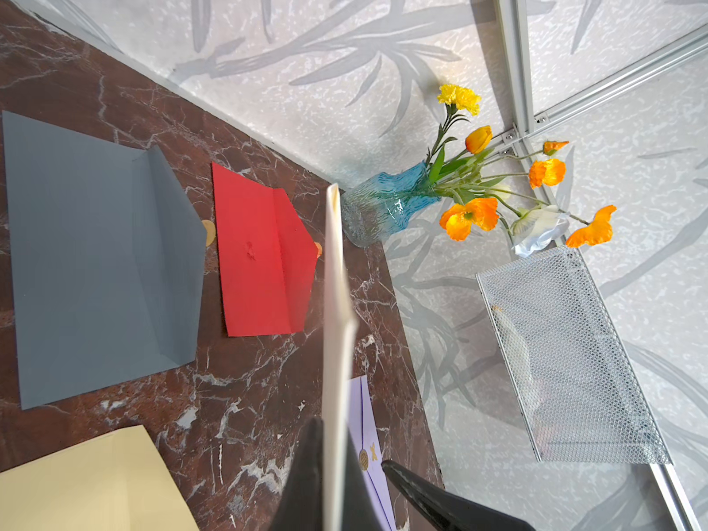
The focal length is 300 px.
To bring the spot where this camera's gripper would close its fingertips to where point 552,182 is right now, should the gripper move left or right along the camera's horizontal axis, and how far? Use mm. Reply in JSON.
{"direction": "right", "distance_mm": 276}

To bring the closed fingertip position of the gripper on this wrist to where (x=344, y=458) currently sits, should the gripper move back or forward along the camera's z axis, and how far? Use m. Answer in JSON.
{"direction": "back", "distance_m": 0.021}

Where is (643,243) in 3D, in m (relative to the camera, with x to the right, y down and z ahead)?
(0.555, -0.040, 0.632)

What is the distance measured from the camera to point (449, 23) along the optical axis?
45.4 centimetres

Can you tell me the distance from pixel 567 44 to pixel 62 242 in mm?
771

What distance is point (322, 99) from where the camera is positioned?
20.05 inches

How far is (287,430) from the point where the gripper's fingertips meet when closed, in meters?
0.311

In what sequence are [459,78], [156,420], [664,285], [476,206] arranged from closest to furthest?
[156,420]
[476,206]
[459,78]
[664,285]

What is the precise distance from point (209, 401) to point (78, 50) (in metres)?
0.363

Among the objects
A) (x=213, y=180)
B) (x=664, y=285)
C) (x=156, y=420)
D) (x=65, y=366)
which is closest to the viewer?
(x=65, y=366)

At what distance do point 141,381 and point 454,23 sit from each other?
588 millimetres

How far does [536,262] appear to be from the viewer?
0.696m

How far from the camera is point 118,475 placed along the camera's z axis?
0.212 meters

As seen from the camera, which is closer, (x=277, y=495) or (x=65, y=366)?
(x=65, y=366)

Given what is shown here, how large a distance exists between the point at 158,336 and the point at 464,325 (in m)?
0.690

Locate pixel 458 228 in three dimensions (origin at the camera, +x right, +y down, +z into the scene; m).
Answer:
(0.144, -0.048, 0.434)

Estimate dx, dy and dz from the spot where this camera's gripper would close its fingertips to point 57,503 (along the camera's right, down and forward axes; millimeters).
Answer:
(-190, 100, 86)

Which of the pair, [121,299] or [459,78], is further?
[459,78]

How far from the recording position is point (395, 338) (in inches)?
27.79

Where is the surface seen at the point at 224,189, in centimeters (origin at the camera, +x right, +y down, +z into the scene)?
(-17.8, -9.7, 38.9)

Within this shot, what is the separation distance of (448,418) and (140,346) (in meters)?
0.731

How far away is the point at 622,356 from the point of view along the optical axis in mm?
600

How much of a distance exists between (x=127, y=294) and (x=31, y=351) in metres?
0.074

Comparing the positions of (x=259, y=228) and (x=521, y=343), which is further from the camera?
(x=521, y=343)

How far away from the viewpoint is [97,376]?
0.218 metres

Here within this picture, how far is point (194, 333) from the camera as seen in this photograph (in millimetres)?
272

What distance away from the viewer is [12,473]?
0.168 m
